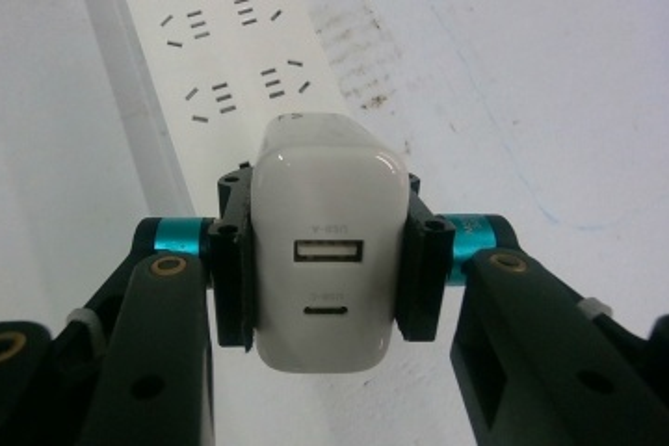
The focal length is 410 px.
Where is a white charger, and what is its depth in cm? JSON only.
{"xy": [329, 179], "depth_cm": 8.4}
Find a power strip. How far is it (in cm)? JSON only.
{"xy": [236, 60], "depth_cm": 20.0}
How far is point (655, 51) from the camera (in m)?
0.250
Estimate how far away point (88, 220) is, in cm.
21.2
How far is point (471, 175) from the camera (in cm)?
22.8
